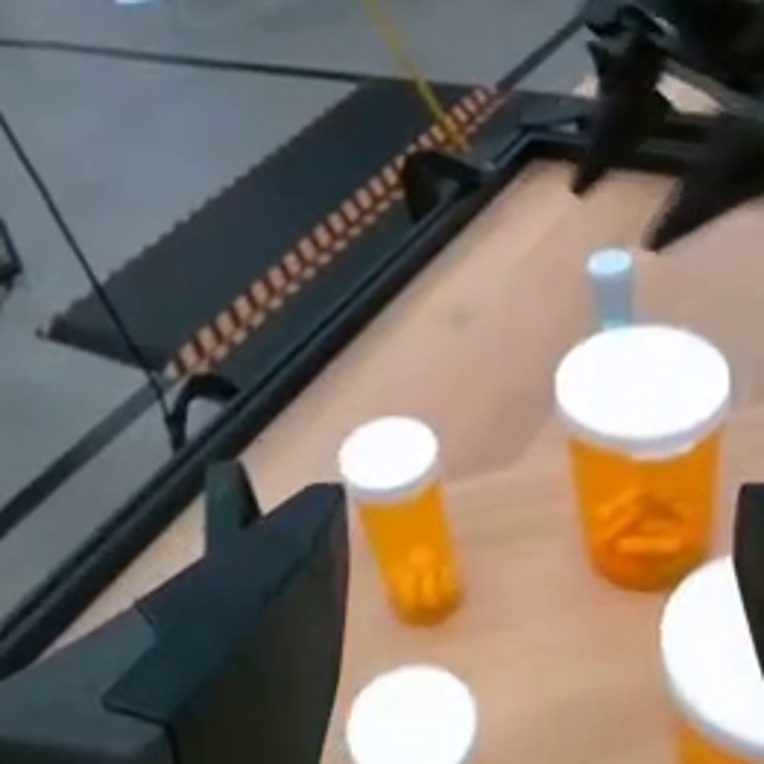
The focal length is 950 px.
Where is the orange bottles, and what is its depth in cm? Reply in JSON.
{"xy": [639, 452], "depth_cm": 23.7}
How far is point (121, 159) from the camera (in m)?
3.068
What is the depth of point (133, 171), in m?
2.990
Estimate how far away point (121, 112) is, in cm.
339.1
